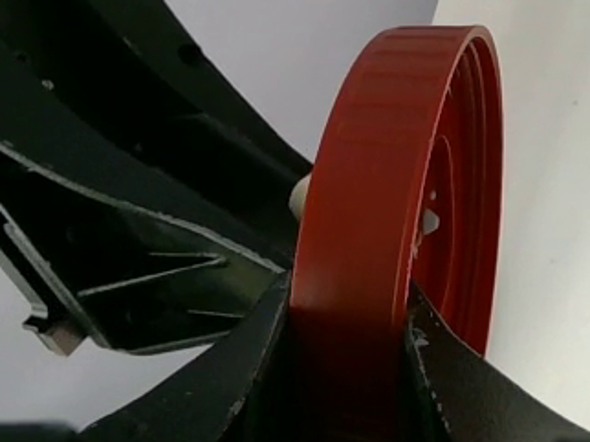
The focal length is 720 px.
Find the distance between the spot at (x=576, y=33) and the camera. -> ~0.458 m.
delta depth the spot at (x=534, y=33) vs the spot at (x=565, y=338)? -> ~0.074 m.
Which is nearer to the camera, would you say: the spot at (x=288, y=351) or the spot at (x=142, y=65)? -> The spot at (x=288, y=351).
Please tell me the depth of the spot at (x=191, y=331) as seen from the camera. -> ~0.203 m.
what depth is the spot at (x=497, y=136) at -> ~0.193 m.
